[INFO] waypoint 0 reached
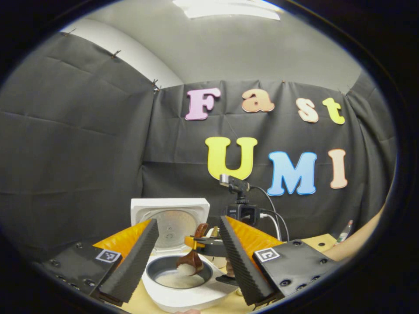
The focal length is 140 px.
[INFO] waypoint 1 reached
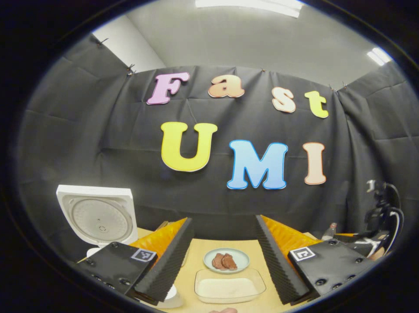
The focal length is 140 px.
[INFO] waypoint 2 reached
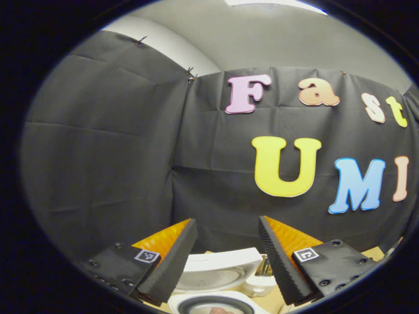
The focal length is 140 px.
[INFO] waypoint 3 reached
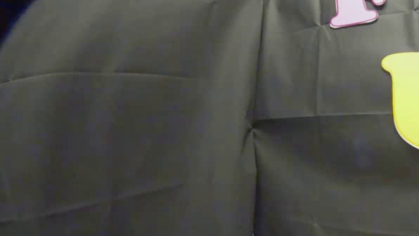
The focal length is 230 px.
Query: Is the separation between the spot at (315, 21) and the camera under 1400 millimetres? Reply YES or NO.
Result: YES
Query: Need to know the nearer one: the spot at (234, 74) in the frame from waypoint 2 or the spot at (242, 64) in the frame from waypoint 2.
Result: spot at (234, 74) in the frame from waypoint 2
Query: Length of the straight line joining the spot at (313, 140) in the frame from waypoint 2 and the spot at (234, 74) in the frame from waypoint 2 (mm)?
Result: 764
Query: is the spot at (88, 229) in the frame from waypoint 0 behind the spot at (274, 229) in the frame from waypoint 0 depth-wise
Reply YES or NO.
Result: NO
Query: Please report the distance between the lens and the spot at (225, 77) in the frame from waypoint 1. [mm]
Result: 884
